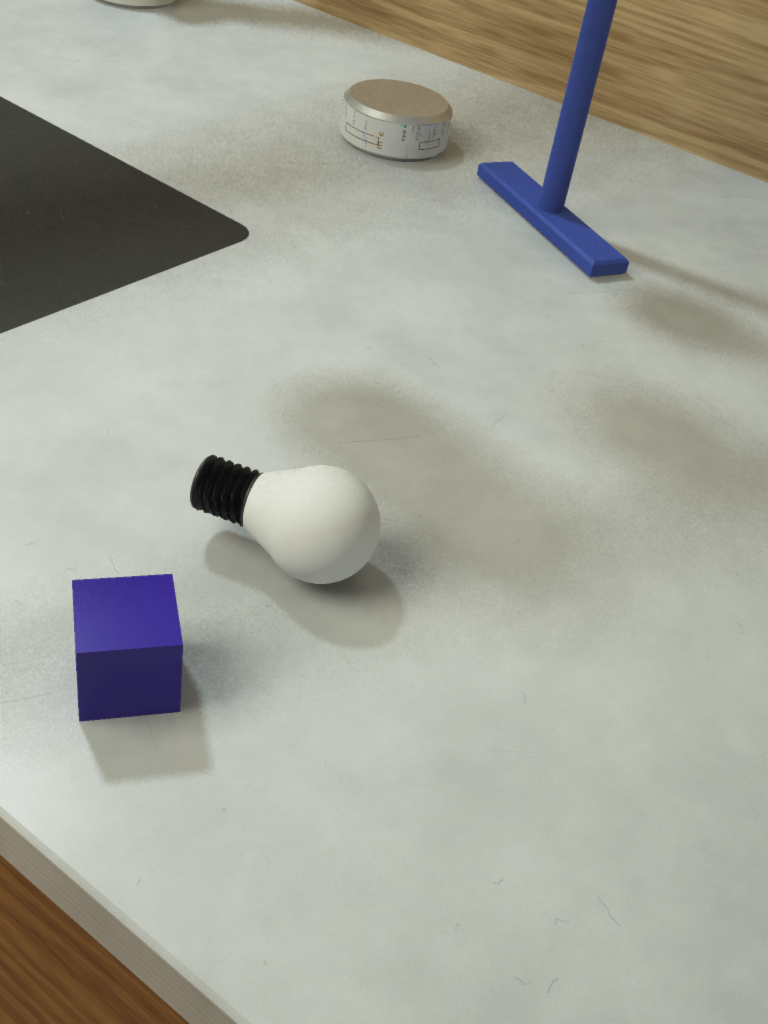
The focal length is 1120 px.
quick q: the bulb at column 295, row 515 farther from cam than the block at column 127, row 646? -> Yep.
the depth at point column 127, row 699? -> 41.4 centimeters.
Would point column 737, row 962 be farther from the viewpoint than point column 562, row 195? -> Nope.
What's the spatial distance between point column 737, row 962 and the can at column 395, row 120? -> 64.7 centimeters.
